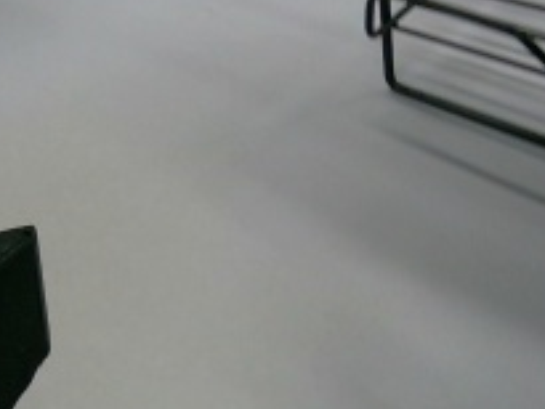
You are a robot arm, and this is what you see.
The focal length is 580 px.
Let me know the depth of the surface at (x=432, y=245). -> roughly 20.0 cm
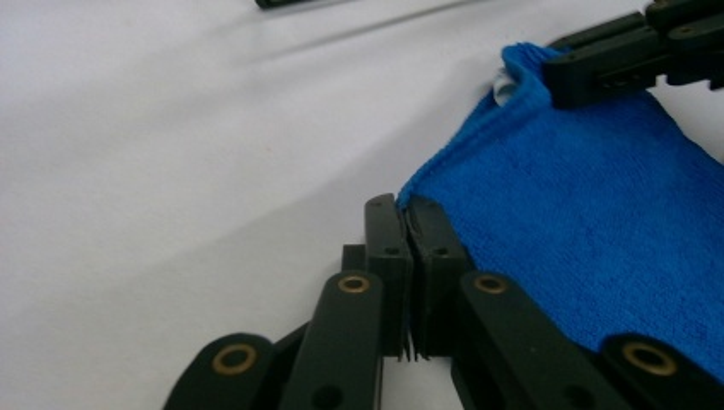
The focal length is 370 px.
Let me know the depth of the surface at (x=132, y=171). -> roughly 11.2 cm
